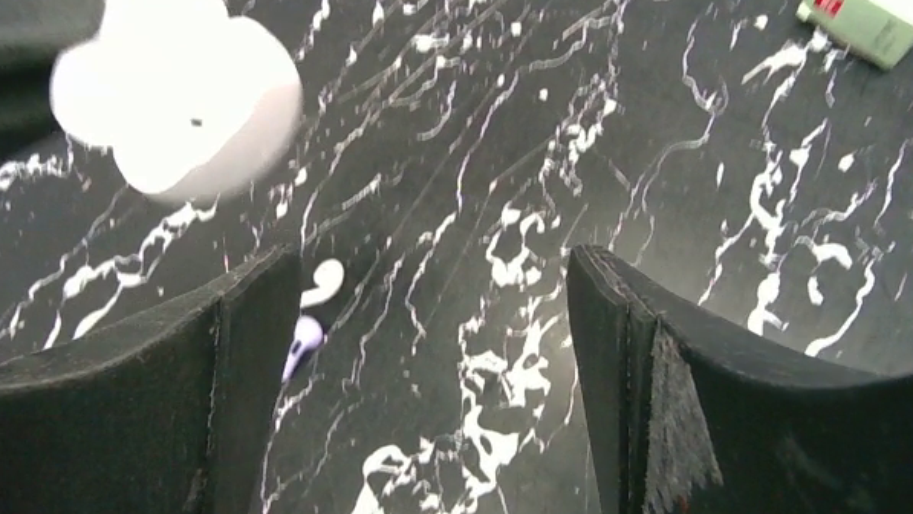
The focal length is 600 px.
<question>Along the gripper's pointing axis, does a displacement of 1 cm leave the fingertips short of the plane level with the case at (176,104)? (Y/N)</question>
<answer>Y</answer>
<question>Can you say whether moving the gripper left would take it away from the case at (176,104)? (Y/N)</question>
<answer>N</answer>
